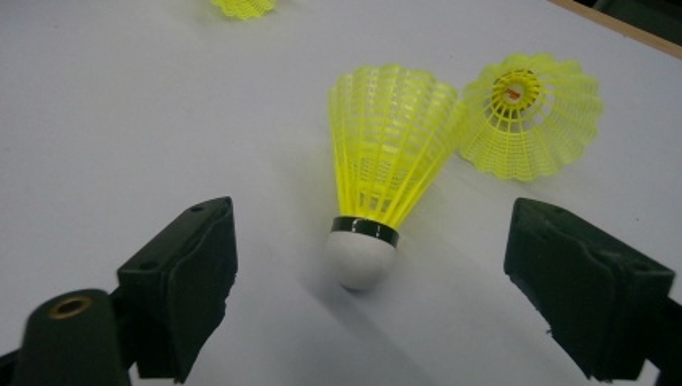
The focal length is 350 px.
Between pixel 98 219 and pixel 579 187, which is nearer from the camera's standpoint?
pixel 98 219

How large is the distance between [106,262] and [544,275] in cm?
15.0

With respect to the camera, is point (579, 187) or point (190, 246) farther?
point (579, 187)

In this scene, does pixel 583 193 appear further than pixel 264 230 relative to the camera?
Yes

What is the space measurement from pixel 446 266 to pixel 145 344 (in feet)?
0.40

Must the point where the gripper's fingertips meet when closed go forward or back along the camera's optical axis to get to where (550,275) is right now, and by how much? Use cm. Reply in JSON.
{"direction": "back", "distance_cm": 3.2}

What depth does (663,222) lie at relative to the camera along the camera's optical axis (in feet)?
0.61

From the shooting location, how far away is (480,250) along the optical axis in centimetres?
16.2

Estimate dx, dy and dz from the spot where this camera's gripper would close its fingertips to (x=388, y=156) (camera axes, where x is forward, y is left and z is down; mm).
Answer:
(23, -10, -20)

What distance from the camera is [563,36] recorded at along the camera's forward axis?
307 mm

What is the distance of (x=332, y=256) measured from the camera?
0.13 metres

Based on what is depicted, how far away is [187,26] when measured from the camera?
0.788 ft

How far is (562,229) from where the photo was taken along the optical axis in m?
0.08

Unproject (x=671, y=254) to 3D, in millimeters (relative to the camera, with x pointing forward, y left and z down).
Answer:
(172, -164, 31)

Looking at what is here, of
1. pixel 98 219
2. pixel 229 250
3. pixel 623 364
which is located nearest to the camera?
pixel 623 364

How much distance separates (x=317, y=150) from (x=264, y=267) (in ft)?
0.23

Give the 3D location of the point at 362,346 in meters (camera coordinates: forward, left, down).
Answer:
(0.129, -0.008, 0.057)

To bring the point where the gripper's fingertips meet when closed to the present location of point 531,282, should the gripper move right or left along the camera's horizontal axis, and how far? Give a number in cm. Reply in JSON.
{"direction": "right", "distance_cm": 3.9}

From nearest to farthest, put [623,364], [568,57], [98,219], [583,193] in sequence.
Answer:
[623,364] < [98,219] < [583,193] < [568,57]

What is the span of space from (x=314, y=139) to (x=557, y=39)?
253mm

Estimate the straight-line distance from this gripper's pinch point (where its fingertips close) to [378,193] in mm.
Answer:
23

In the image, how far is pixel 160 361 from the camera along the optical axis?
0.07 meters

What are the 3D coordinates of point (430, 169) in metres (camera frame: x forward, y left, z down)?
(0.140, -0.036, -0.009)

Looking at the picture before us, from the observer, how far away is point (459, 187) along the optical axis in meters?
0.18

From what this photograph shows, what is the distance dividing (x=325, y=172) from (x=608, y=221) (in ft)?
0.49

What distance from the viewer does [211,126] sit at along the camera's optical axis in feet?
0.61

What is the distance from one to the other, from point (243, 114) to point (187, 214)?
120 mm
